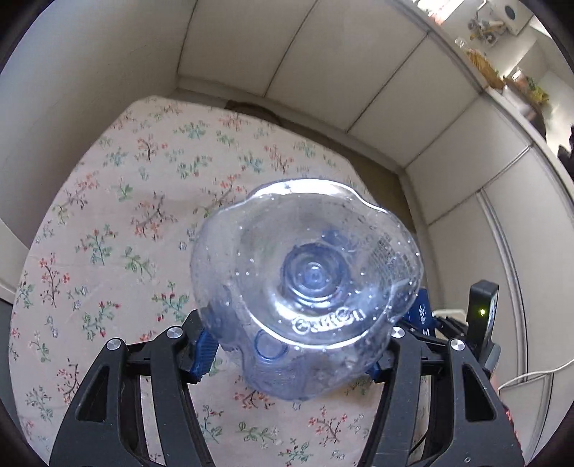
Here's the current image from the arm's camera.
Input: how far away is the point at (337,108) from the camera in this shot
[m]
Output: 0.80 m
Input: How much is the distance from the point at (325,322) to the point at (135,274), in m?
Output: 0.20 m
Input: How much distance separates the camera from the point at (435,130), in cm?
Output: 80 cm
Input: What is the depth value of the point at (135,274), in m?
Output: 0.18 m
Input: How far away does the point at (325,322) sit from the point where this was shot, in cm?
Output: 8 cm
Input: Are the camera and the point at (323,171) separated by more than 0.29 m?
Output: Yep
